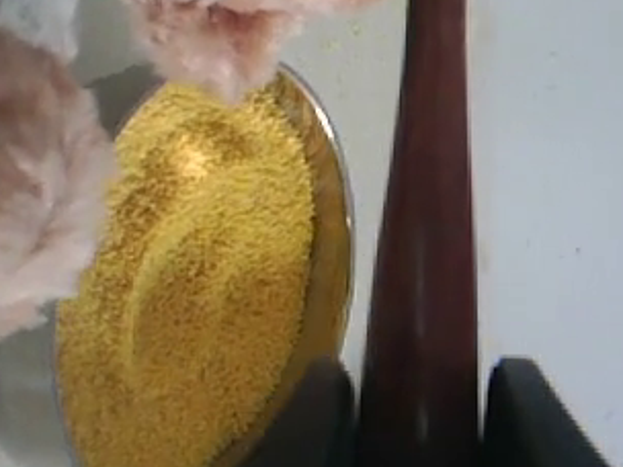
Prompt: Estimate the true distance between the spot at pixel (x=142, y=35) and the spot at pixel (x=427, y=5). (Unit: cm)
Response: 12.8 centimeters

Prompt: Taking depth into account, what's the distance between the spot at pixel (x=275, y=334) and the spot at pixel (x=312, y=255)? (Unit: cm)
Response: 3.1 centimeters

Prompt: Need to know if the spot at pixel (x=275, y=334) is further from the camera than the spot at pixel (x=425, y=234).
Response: yes

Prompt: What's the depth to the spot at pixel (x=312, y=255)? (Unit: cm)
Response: 36.7 centimeters

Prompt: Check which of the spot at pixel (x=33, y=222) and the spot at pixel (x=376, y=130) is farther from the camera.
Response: the spot at pixel (x=376, y=130)

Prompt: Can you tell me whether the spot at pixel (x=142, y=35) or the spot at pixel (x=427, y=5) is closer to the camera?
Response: the spot at pixel (x=427, y=5)

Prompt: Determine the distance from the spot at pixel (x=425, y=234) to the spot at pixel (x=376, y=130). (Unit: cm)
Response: 40.5 centimeters

